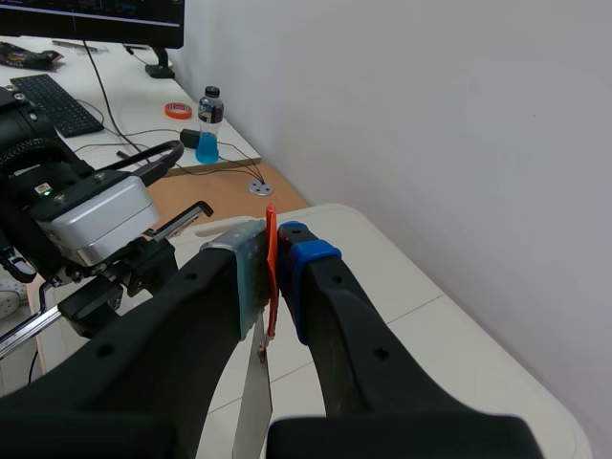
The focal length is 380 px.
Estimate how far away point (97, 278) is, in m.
0.238
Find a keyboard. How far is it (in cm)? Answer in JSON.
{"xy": [67, 114], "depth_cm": 110.7}
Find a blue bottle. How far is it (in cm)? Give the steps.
Position in the image: (211, 105)
Endpoints: (208, 164), (212, 86)
Span in the image = √((212 - 208)² + (164 - 86)²) = 78 px
Real span ≈ 22.5 cm
Distance = focal length · real span / span in the image = 380 · 22.5 / 78 = 109.6 cm
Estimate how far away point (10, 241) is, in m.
0.224
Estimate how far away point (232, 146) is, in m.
1.217
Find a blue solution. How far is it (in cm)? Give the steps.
Position in the image: (207, 152)
Endpoints: (207, 132), (207, 163)
Span in the image = 163 - 132 = 31 px
Real span ≈ 9.4 cm
Distance = focal length · real span / span in the image = 380 · 9.4 / 31 = 115.2 cm
